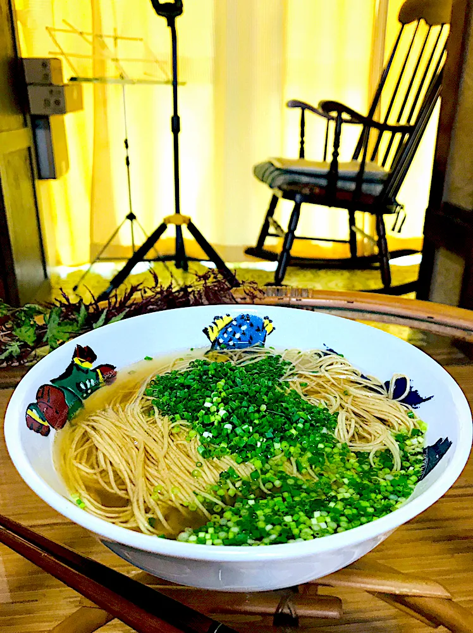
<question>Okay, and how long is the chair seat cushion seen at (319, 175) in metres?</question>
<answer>It's about 0.43 metres long.</answer>
